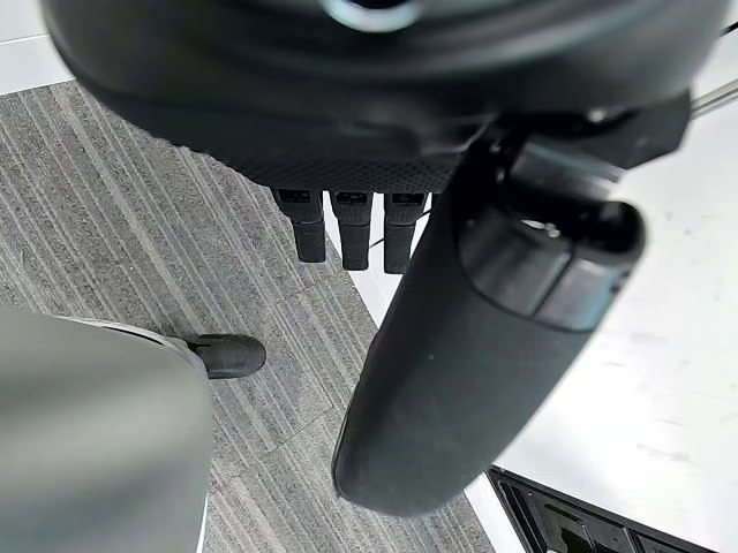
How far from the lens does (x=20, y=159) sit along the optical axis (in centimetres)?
47.4

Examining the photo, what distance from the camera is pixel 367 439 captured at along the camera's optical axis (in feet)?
0.197

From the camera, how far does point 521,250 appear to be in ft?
0.142

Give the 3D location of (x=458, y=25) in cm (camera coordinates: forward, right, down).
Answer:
(3.9, 0.8, -3.0)

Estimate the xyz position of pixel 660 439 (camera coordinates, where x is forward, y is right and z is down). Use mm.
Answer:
(293, 234, 127)

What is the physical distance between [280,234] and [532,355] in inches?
23.61

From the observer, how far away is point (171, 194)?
1.779 feet

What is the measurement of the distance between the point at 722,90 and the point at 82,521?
1.079 feet

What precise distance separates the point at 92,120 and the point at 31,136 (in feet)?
0.270

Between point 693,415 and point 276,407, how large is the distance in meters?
0.530

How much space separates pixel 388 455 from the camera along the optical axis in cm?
6.0

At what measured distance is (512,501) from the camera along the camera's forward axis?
0.559 m

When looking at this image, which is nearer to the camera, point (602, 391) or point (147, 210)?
point (602, 391)

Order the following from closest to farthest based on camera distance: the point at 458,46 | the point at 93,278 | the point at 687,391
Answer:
the point at 458,46, the point at 687,391, the point at 93,278

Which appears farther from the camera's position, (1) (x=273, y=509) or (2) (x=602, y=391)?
(1) (x=273, y=509)

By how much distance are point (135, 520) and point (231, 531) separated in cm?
50.1

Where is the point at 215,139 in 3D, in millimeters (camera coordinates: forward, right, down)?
(59, -30, -26)

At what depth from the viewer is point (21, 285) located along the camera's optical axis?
465 mm

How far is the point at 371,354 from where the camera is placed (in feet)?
0.197

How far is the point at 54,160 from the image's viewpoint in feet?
1.605

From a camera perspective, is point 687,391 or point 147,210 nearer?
point 687,391

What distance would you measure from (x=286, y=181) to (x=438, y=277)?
5.2cm

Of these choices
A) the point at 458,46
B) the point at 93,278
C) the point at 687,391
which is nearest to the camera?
the point at 458,46
